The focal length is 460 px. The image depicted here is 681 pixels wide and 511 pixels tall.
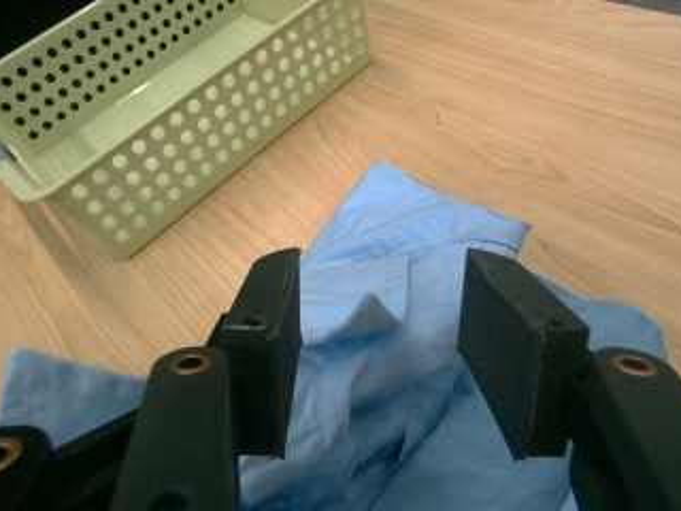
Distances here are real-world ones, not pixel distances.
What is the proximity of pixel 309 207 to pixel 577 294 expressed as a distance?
0.176 meters

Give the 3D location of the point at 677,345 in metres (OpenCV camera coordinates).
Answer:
(0.162, 0.043, 0.219)

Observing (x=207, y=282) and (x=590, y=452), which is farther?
(x=207, y=282)

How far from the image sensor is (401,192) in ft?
0.896

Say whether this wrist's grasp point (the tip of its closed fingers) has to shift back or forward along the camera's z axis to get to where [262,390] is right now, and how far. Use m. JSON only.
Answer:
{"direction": "back", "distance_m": 0.038}

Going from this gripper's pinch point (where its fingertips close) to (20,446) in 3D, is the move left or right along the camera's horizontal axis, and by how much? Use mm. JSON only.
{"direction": "left", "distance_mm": 49}

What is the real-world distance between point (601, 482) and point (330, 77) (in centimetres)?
36.3

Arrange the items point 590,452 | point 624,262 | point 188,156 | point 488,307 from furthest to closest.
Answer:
1. point 188,156
2. point 624,262
3. point 488,307
4. point 590,452

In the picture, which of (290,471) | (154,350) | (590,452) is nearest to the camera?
(590,452)

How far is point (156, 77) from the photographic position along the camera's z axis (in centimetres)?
46.3

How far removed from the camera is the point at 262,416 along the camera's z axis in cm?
7.6

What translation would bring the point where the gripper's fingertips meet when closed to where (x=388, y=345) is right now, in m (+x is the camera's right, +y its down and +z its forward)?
(0.011, 0.031, 0.079)

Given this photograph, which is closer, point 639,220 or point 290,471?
point 290,471

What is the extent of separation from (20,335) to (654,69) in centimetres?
48.2

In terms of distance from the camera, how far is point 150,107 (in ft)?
1.444

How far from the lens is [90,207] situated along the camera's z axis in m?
0.293

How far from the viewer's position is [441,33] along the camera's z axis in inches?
15.99

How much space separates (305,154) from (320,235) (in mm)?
100

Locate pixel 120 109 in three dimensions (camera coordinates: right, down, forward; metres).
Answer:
(-0.214, -0.142, 0.447)

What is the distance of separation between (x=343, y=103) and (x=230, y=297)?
0.619ft

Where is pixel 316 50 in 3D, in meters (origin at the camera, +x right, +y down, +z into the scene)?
(-0.019, -0.156, 0.351)

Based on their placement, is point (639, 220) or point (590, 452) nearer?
point (590, 452)

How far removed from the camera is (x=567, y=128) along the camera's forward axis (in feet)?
1.022

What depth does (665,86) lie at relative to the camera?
0.313 meters

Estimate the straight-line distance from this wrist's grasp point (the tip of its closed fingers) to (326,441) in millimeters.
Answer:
93

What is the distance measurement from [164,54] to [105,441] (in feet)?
1.573

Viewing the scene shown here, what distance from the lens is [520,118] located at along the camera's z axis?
326 mm
